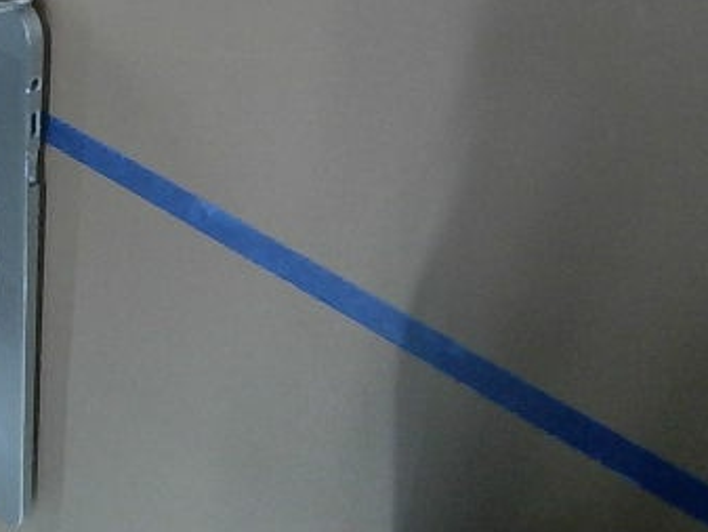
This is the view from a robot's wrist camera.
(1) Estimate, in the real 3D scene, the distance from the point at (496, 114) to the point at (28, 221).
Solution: 5.7 inches.
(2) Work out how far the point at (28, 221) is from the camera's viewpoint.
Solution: 10.6 inches.
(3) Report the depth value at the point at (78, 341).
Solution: 11.7 inches.
